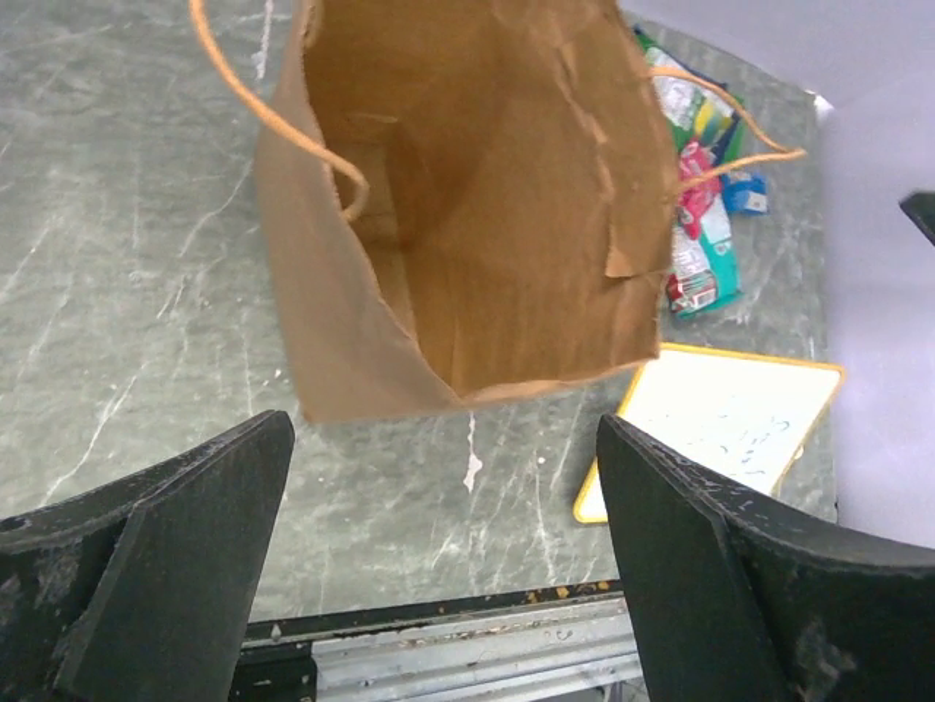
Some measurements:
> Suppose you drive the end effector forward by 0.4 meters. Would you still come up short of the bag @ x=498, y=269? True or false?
False
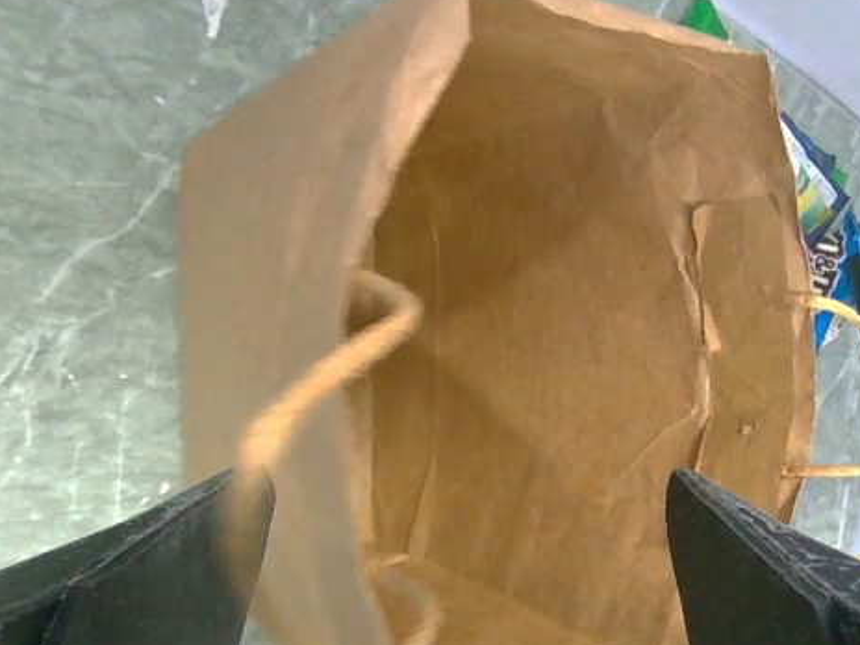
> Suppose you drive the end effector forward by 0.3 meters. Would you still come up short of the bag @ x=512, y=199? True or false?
False
